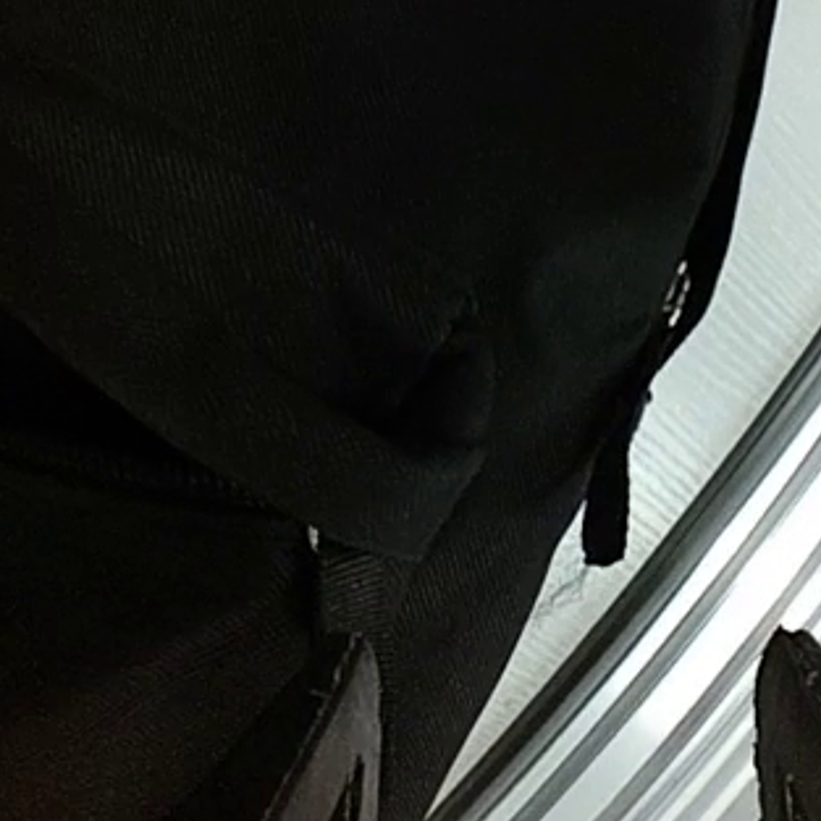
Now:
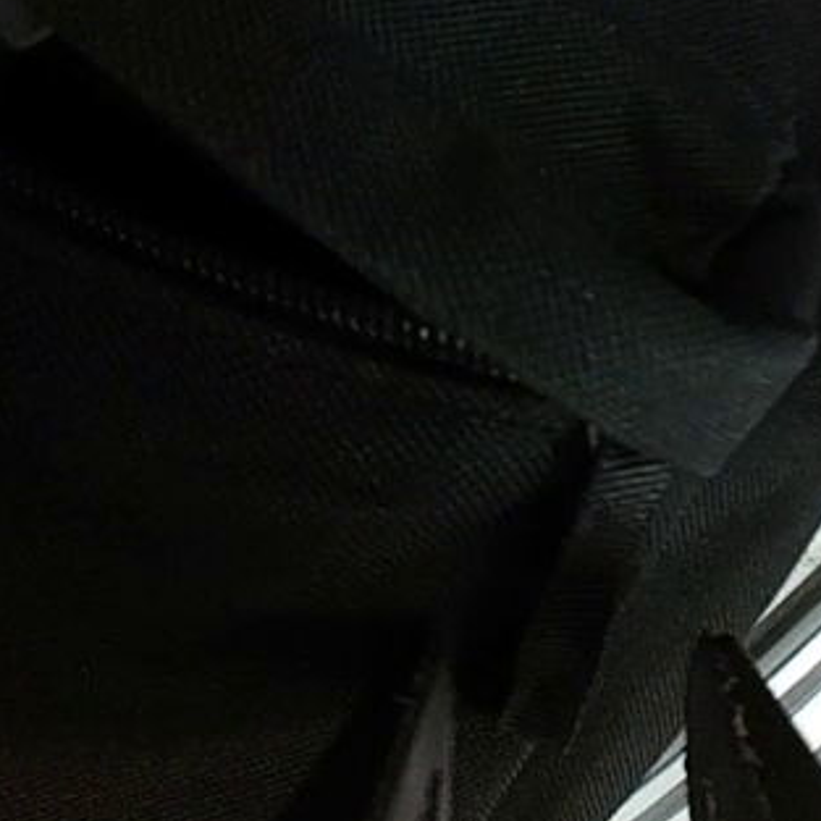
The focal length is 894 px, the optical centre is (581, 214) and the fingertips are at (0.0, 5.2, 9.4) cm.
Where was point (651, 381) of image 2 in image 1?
[352, 493]
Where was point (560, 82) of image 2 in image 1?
[277, 270]
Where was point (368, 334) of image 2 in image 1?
[138, 482]
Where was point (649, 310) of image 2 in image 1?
[342, 441]
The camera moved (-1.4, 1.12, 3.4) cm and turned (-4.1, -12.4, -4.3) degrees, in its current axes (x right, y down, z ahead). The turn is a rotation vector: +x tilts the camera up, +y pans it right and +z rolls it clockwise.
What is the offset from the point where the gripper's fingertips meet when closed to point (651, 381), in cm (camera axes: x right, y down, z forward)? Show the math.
In image 1: (352, 493)
Lens distortion: too large to triangulate
Estimated depth ≈ 8.2 cm
Right of the camera = (x - centre x) · depth / focal length = (651 - 581) · 8.2 / 894 = 0.6 cm
Down from the camera = (y - centre y) · depth / focal length = (381 - 214) · 8.2 / 894 = 1.5 cm
Offset = (right, down, depth) - fingertips = (0.6, 1.5, 8.2) - (0.0, 5.2, 9.4) = (0.6, -3.7, -1.2) cm
Between the fingers? no
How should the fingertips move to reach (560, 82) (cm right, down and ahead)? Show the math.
In image 1: (277, 270)
Lens distortion: small
Corrected for the turn = (277, 270) rotated by (4.1, 12.4, 4.3) degrees = (480, 190)
Shift in y = 190 - 82 = 108 px
Pixels from centre = 190 - 214 = -24 px
Depth = (focal length · move down - pixels from centre · move ahead) / shift = (894 · 1.12 - (-24) · 3.4) / 108 = (1001.28 - (-81.6)) / 108 = 1082.88 / 108 = 10.0 cm
Right of the camera = (x - centre x) · depth / focal length = (560 - 581) · 10.0 / 894 = -0.2 cm
Down from the camera = (y - centre y) · depth / focal length = (82 - 214) · 10.0 / 894 = -1.5 cm
Offset = (right, down, depth) - fingertips = (-0.2, -1.5, 10.0) - (0.0, 5.2, 9.4) = (-0.2, -6.7, 0.6) cm
Between the fingers? no
